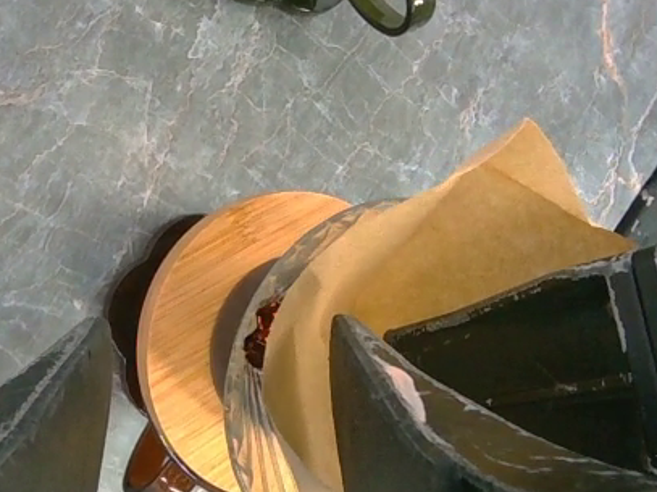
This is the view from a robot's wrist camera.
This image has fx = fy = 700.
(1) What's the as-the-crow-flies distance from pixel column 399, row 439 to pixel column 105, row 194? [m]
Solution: 0.224
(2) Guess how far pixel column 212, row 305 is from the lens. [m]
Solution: 0.208
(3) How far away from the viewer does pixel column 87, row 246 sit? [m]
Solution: 0.282
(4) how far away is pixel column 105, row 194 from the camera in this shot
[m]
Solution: 0.285
